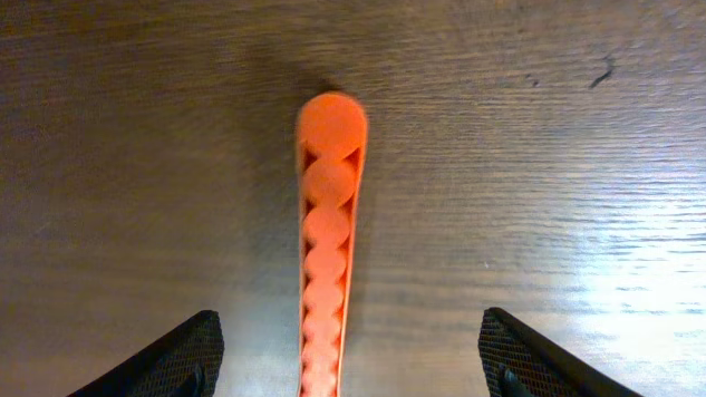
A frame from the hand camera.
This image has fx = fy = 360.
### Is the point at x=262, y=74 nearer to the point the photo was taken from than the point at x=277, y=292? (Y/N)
Y

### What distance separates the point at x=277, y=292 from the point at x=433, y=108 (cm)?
9.2 centimetres

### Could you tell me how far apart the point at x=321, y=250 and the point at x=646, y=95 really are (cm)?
11.3 centimetres

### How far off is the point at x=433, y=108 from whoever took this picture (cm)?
11.7 centimetres

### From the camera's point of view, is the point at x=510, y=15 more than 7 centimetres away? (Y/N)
Y

